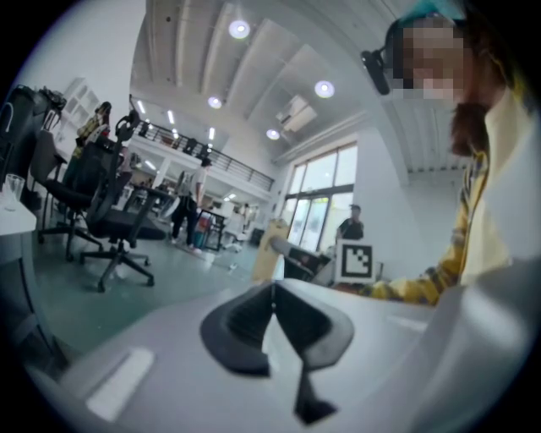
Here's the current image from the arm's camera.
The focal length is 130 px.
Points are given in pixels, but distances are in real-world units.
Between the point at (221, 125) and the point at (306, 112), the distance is 3.94 m.
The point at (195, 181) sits 1.83 m from the camera.
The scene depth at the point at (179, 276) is 1.02 m.
